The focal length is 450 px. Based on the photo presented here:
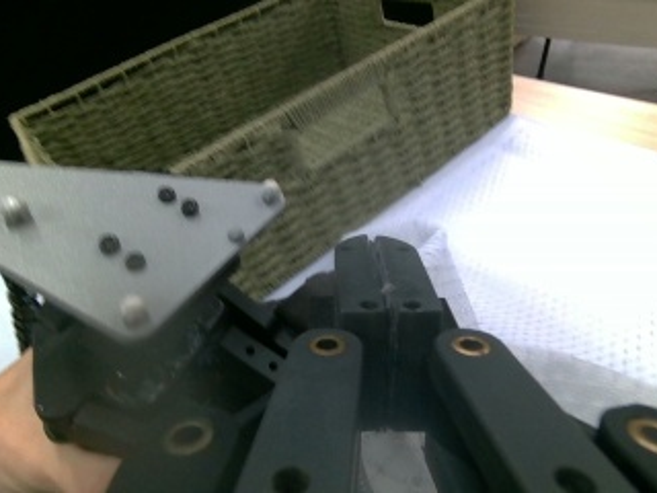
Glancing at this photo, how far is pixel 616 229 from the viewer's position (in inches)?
11.85

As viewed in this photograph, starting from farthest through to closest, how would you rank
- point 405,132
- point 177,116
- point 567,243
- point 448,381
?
point 177,116, point 405,132, point 567,243, point 448,381

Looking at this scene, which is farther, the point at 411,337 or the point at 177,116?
the point at 177,116

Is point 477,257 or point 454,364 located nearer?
point 454,364

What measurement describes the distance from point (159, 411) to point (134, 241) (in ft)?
0.200

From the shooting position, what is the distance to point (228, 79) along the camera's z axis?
1.672 feet

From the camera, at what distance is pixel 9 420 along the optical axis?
0.159 m

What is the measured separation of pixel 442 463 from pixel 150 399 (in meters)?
0.097

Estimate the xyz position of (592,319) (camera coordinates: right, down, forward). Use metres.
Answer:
(0.155, 0.043, 0.260)

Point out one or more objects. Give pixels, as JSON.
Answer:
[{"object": "woven basket", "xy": [329, 114]}]

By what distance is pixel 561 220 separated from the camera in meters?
0.319

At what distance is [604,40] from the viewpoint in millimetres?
1356

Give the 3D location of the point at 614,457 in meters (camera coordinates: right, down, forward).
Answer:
(0.035, 0.026, 0.053)

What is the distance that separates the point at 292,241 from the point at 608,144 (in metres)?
0.273

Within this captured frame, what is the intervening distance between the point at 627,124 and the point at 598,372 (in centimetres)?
27.5

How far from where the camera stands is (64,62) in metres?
0.877

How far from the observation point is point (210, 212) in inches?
4.59

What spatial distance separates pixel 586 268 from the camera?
285 millimetres
